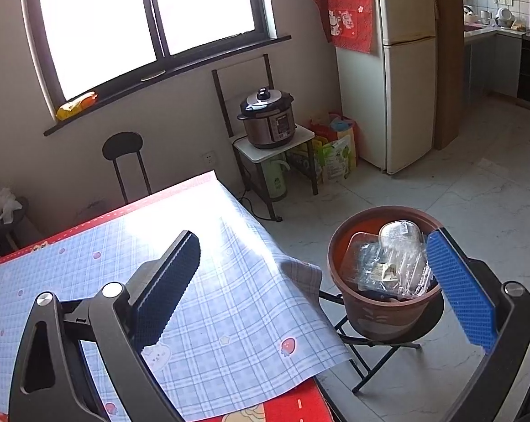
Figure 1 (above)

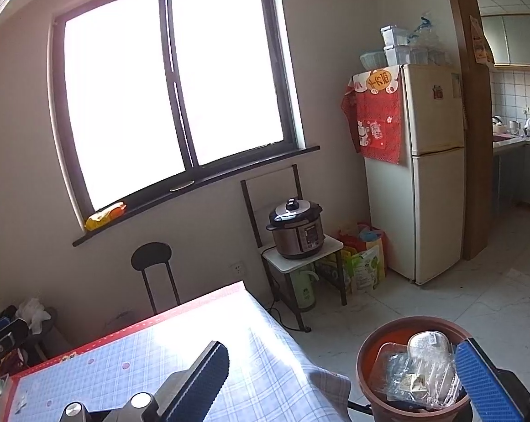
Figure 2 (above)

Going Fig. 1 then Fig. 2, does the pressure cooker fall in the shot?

Yes.

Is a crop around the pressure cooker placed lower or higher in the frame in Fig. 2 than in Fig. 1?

Lower.

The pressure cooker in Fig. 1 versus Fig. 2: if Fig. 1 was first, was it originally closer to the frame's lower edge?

No.

